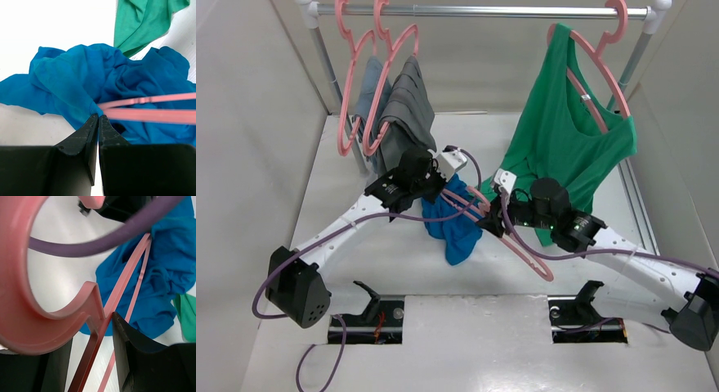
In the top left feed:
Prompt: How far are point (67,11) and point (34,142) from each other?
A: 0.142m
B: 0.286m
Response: B

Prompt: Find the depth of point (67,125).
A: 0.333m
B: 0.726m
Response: A

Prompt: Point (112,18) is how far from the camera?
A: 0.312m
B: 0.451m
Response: A

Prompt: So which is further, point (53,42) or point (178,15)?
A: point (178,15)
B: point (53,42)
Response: B

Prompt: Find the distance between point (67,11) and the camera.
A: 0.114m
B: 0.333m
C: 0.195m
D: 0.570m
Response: B

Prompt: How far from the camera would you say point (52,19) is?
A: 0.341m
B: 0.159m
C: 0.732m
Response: A

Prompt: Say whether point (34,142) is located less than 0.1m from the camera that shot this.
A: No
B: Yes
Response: A

